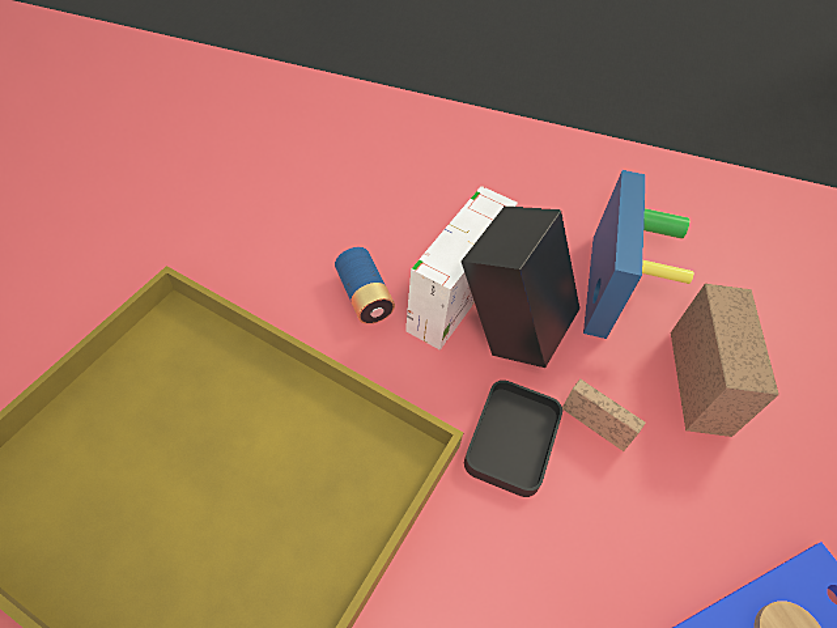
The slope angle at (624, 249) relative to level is 1°.
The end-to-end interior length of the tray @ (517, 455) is 7.7 cm.
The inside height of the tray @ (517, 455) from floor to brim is 1.1 cm.
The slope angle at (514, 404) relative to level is 0°.
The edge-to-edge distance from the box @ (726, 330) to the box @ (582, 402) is 4.8 cm.
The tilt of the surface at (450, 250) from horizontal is 0°.
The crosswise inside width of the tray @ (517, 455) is 5.4 cm.
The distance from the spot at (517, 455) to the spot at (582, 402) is 6.4 cm.
